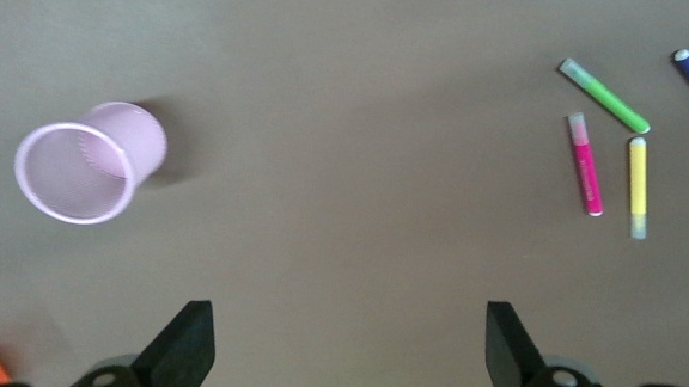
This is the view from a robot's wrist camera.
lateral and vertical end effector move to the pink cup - Left 0.282 m; up 0.024 m.
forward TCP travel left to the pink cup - 0.285 m.
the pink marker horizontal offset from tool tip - Right 0.247 m.
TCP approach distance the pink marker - 0.374 m.
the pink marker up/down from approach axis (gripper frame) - Up 0.025 m.
